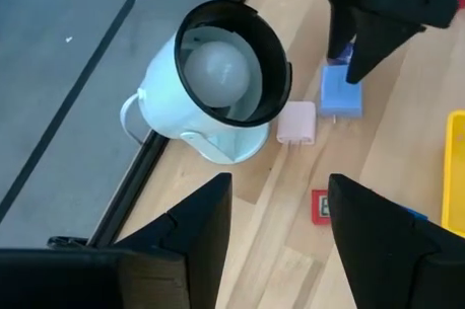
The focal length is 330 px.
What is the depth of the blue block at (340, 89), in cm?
38.8
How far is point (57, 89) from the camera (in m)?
1.760
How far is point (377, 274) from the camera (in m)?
0.073
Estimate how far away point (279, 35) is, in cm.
45.4
